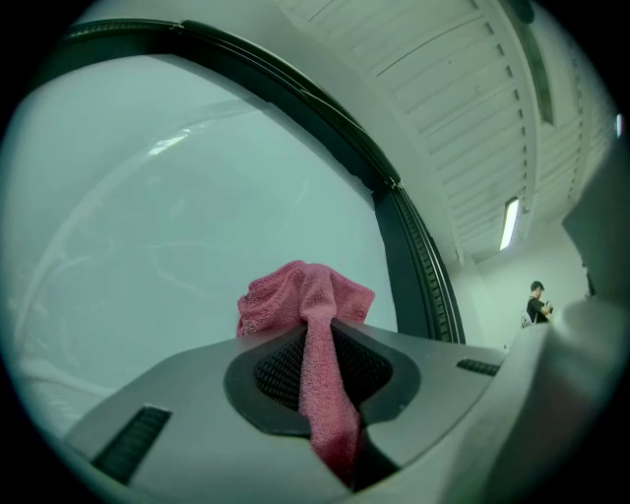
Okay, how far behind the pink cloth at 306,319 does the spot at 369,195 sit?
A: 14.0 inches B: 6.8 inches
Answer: A: 14.0 inches
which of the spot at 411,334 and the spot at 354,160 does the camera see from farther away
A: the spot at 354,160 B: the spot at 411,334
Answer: A: the spot at 354,160
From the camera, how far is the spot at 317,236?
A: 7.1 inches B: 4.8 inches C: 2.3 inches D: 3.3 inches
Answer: A: 7.1 inches
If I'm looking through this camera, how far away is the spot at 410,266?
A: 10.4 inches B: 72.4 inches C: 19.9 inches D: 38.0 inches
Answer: A: 10.4 inches
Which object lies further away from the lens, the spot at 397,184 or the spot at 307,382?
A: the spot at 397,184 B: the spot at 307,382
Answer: A: the spot at 397,184
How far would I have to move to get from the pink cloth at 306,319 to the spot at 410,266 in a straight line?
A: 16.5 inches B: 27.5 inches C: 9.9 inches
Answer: C: 9.9 inches
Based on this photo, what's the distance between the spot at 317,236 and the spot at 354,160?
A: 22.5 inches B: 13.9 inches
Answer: B: 13.9 inches
